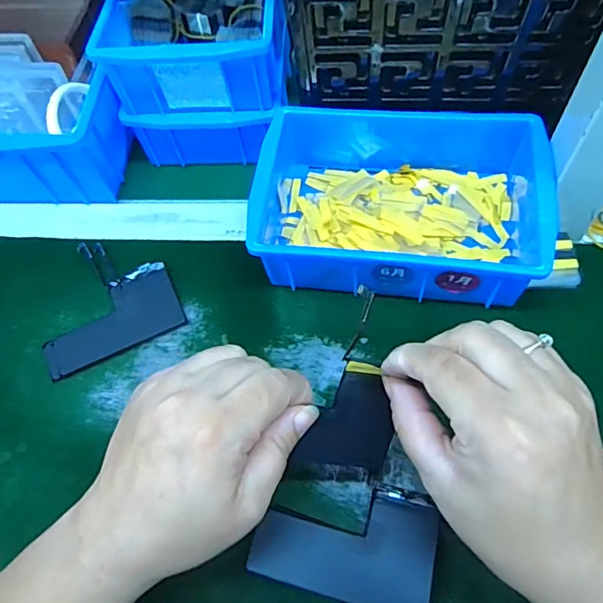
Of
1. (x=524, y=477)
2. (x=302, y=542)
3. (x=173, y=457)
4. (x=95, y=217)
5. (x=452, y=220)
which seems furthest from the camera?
(x=95, y=217)

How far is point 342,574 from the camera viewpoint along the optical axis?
271 mm

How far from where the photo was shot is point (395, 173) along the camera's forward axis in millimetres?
422

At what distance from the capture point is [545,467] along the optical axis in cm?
18.3

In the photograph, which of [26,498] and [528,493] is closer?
[528,493]

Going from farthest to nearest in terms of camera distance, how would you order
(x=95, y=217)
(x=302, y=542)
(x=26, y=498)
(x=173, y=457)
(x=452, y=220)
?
(x=95, y=217) > (x=452, y=220) > (x=26, y=498) > (x=302, y=542) > (x=173, y=457)

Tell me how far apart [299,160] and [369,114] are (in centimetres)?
7.2

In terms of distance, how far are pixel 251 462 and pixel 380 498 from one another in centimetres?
10.1

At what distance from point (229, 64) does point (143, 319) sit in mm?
197

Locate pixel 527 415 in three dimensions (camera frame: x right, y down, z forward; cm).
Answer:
(8.2, 4.1, 18.4)

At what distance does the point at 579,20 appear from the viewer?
12.32 inches

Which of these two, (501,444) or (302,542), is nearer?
(501,444)

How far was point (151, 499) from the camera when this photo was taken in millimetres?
204

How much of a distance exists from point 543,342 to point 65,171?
37.5 cm

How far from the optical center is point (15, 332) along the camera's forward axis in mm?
393

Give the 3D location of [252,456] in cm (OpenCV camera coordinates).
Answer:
(-2.1, 6.8, 22.4)

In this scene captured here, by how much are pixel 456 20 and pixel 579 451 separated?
0.264 meters

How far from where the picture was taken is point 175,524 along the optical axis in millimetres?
204

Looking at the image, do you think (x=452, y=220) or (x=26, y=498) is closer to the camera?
(x=26, y=498)

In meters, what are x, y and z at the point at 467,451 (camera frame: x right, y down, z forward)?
(0.063, 0.056, 0.194)

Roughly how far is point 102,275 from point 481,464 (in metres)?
0.326

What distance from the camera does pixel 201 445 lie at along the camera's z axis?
20.2cm

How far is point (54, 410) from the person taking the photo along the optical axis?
14.24 inches
